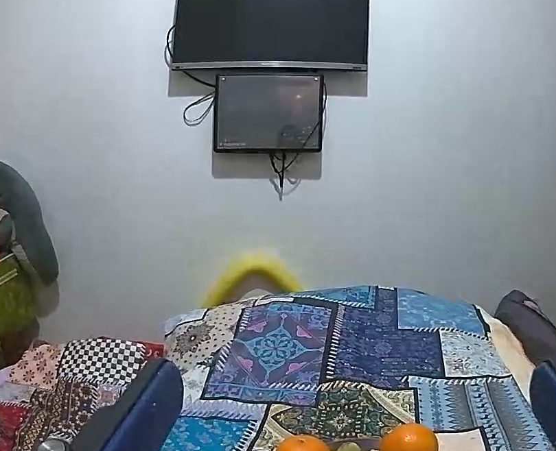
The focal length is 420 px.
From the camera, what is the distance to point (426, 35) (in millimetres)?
1514

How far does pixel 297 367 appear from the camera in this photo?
0.72 metres

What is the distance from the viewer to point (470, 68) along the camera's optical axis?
153.8 centimetres

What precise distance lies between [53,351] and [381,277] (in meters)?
1.25

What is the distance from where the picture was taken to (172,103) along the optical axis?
1547 mm

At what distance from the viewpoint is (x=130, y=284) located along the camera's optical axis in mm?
1647

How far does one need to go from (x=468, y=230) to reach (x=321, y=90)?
2.773ft

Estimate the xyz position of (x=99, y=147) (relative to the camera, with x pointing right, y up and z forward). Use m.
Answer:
(-0.717, 0.309, 1.562)

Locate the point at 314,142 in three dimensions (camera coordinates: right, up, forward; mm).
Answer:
(128, 299, 1508)

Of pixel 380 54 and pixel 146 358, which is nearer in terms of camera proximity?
pixel 146 358

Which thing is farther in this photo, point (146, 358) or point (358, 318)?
point (146, 358)

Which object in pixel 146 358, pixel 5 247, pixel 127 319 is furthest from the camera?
pixel 127 319

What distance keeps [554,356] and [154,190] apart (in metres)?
1.77

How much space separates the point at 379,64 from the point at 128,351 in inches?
52.46

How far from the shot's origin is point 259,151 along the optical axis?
4.998 feet

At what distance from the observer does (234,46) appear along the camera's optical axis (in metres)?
1.44

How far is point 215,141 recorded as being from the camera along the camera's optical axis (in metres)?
1.50

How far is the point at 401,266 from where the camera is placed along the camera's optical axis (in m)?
1.67

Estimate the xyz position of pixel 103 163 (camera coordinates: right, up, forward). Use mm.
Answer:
(-699, 245, 1573)

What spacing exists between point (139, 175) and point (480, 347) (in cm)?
133.9

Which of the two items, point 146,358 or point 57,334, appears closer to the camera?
point 146,358

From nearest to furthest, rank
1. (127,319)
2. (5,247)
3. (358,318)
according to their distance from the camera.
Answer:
(358,318) → (5,247) → (127,319)

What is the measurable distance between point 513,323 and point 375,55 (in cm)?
128.1
